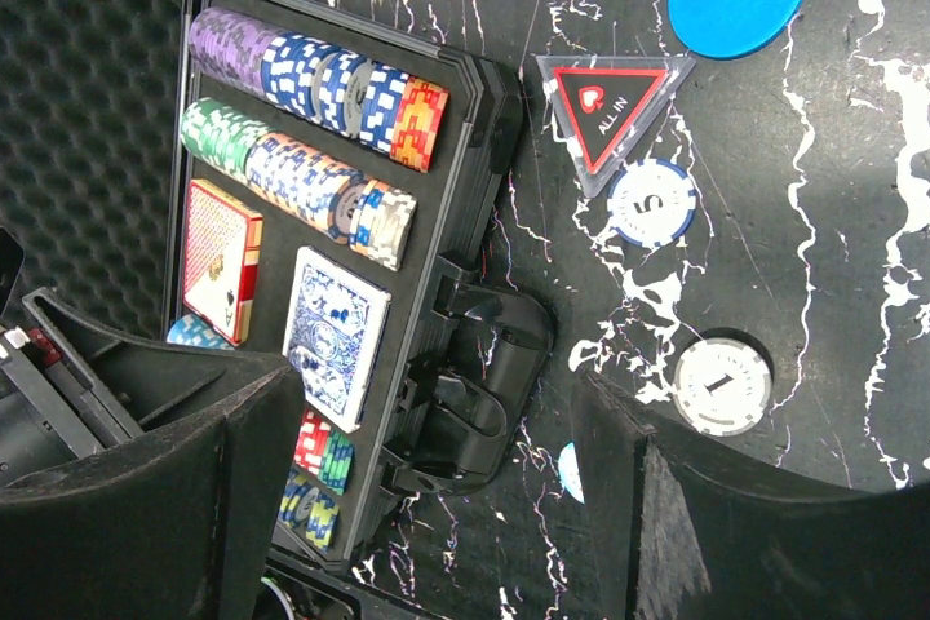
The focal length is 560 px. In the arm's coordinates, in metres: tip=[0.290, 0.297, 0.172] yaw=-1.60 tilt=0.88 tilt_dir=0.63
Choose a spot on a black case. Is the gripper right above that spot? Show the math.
Black case: at (455, 190)
Spot straight below the gripper: (633, 294)
Error right in the picture: about -0.067 m
Error up in the picture: about 0.049 m
Picture right, in the arm's axes = (cos(yaw), sin(yaw)) = (cos(-1.60), sin(-1.60)) = (-0.029, -1.000)
Picture up, in the arm's axes = (-sin(yaw), cos(yaw)) = (1.000, -0.029)
Move = error right * picture right + error up * picture up = -0.067 * (-0.029, -1.000) + 0.049 * (1.000, -0.029) = (0.051, 0.066) m
New position = tip + move = (0.290, 0.297) + (0.051, 0.066) = (0.341, 0.363) m
Distance to move = sqrt(0.051^2 + 0.066^2) = 0.083 m
Lined up (within 0.02 m)? 0.083 >= 0.02, so no
